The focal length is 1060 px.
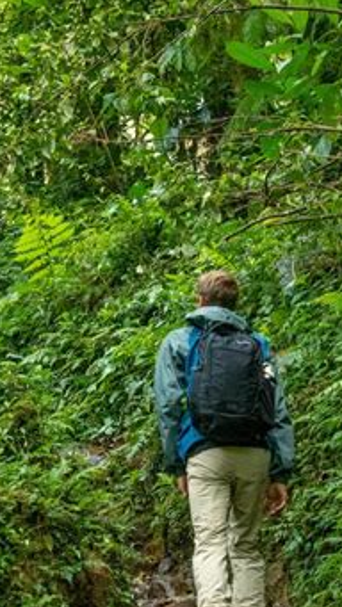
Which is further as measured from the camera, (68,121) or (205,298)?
(205,298)

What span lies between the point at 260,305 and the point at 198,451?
3.43 m

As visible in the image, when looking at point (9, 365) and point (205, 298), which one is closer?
point (205, 298)

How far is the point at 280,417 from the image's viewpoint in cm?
662

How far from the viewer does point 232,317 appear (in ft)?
21.5

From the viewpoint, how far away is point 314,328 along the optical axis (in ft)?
27.7

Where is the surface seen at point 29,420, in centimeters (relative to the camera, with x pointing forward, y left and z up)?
(793, 106, -88)

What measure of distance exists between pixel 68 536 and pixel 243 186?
7.40 feet

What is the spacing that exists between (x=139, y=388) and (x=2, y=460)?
2.86 m

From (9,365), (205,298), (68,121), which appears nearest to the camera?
(68,121)

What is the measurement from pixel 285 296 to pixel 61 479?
353 cm

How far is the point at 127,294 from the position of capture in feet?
39.5

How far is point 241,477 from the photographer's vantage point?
655 centimetres

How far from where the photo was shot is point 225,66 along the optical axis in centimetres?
1160

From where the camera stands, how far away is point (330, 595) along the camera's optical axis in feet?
19.4

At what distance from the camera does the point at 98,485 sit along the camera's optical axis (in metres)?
8.65

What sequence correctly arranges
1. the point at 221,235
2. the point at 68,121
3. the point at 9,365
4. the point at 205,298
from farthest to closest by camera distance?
the point at 9,365
the point at 205,298
the point at 68,121
the point at 221,235

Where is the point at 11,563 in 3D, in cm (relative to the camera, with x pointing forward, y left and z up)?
(537, 83, -134)

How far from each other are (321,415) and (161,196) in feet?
7.63

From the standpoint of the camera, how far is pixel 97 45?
5657 millimetres

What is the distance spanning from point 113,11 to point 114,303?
2.92 meters

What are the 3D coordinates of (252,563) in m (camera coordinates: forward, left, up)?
(6.52, -0.51, -1.64)
